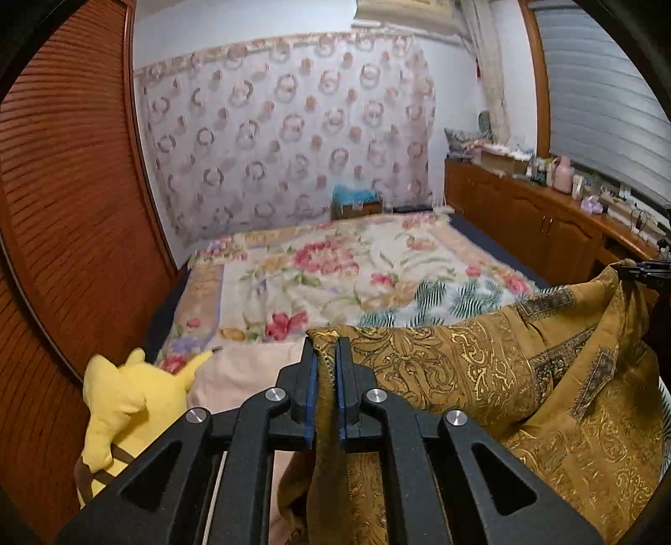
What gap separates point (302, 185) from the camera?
6.167ft

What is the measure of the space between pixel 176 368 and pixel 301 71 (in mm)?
1956

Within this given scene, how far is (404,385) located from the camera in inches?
5.38

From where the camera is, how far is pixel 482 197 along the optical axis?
165.4 cm

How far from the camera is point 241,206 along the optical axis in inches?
73.46

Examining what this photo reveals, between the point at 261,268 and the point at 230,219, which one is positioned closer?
the point at 261,268

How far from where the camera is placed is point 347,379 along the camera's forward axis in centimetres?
8.7

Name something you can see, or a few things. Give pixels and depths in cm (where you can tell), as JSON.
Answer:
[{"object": "bed", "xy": [336, 268], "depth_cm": 99.9}, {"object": "yellow plush toy", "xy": [122, 398], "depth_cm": 28.9}, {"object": "garment", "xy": [482, 369]}, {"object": "folded pink blanket", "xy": [239, 369], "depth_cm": 25.8}]

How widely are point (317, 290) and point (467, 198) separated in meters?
1.69

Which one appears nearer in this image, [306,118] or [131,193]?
[131,193]

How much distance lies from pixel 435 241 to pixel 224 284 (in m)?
0.94

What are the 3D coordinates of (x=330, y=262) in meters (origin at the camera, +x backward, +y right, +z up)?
(-1.048, 0.007, 0.081)

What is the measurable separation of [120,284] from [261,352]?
69.7cm

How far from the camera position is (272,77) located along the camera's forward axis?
1394mm

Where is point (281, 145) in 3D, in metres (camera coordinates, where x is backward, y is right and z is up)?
(-1.689, -0.348, 1.005)

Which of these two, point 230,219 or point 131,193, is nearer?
point 131,193

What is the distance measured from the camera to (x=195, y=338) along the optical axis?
2.099 ft

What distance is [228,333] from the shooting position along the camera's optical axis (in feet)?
2.31
